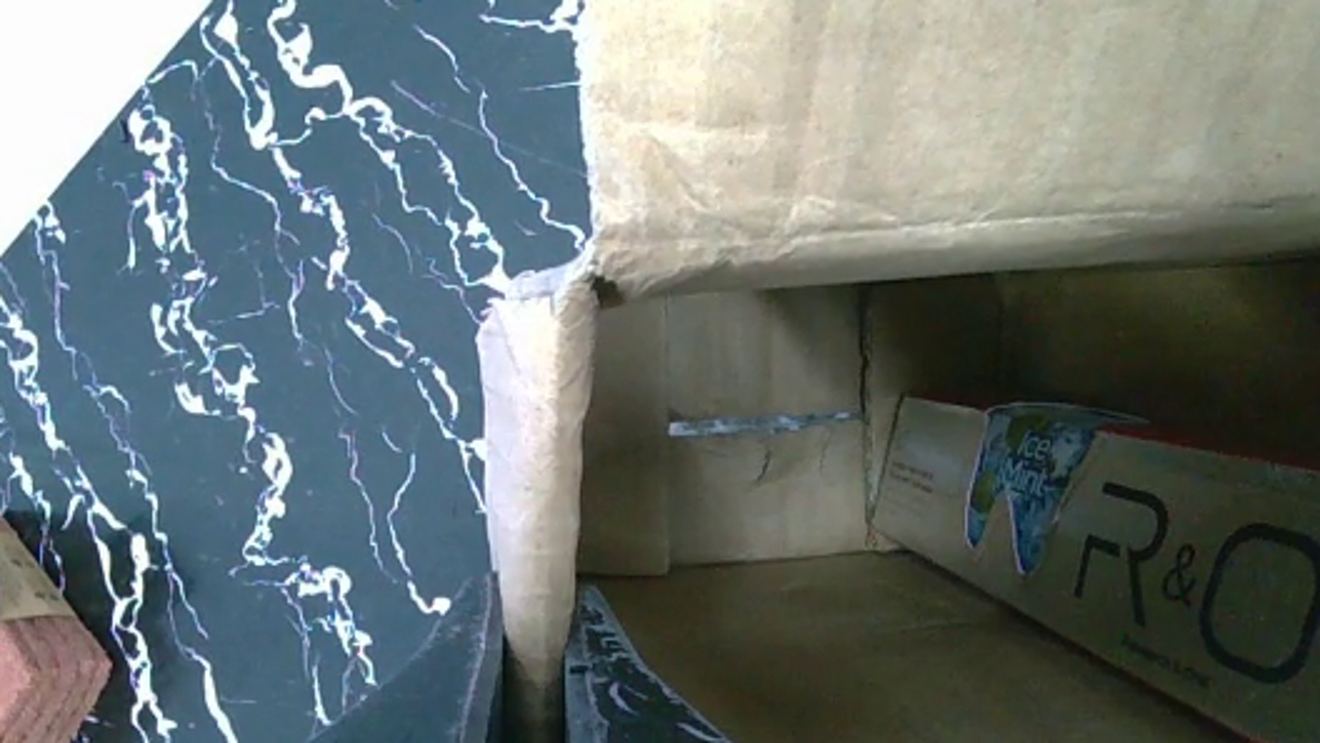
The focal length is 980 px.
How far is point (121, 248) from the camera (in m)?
0.569
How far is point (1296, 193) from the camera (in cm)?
10.5
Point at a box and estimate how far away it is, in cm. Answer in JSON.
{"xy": [1181, 559], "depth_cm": 18.0}
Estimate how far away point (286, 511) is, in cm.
48.6
